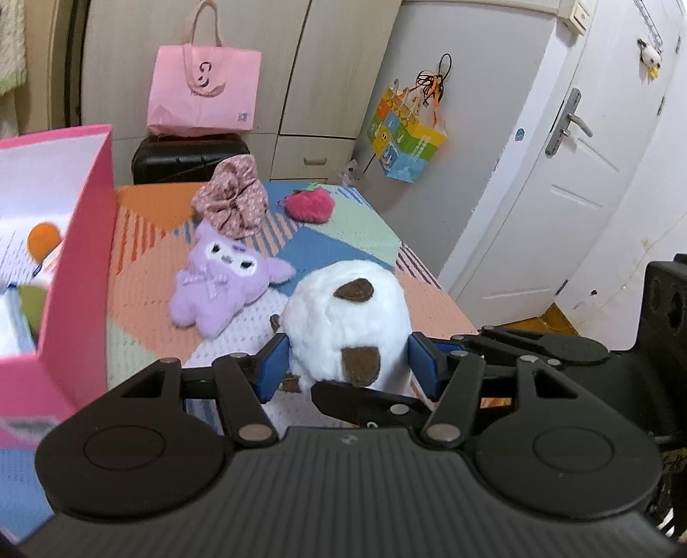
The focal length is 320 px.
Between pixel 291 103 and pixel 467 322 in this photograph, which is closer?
pixel 467 322

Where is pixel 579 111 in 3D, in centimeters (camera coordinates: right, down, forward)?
(66.7, -43.9, 65.9)

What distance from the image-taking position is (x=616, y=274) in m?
1.132

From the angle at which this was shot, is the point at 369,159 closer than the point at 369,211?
No

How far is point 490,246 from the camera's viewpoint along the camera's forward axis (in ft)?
3.035

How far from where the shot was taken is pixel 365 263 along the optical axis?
0.165m

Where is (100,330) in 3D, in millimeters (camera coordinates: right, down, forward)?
(-185, 50, 185)

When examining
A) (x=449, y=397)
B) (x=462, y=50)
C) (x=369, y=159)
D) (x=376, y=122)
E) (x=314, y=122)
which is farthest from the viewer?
(x=369, y=159)

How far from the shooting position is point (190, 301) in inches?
8.89

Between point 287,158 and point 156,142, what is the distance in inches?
20.51

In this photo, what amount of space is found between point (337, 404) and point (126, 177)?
3.579 feet

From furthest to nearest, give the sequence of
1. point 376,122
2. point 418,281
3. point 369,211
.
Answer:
point 376,122 > point 369,211 > point 418,281

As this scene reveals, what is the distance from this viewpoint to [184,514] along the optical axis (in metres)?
0.034

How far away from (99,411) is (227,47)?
103.7 centimetres

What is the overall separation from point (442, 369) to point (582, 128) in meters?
0.924

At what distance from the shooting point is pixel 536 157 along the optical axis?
732 millimetres

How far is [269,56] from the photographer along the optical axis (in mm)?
849

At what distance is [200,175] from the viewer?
2.607 ft

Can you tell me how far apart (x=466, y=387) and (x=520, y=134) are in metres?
0.800

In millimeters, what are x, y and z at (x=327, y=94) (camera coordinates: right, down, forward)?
(-68, -617, 1048)

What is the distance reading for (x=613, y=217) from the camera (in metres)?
1.123

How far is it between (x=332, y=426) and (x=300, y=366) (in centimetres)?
8.7

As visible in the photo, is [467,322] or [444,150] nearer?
[467,322]
